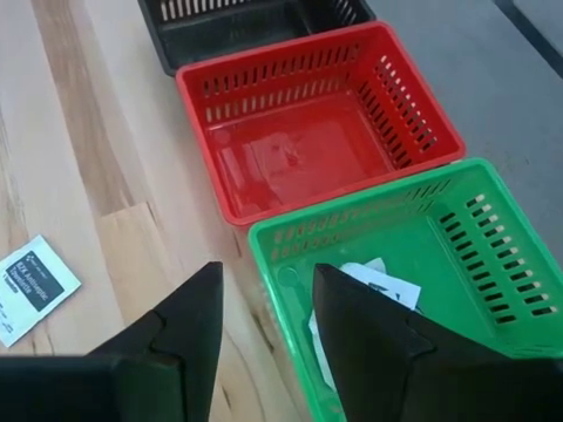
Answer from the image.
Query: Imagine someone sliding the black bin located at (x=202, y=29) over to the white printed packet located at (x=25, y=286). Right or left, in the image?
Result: left
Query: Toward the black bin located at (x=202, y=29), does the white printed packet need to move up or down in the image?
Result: up
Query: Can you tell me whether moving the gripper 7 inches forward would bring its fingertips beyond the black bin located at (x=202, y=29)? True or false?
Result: false
